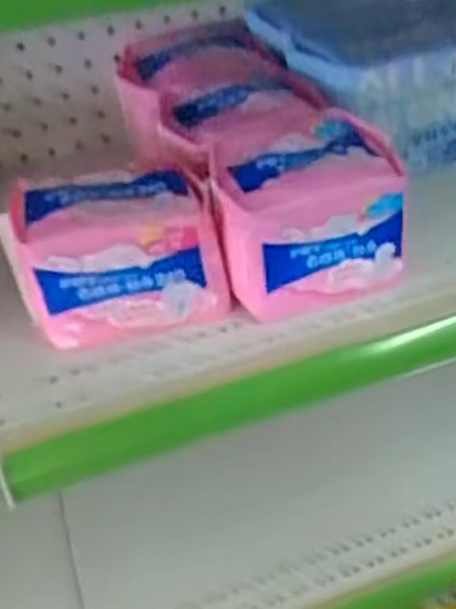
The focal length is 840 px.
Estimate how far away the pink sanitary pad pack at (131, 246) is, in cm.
55.9
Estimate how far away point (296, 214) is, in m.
0.54
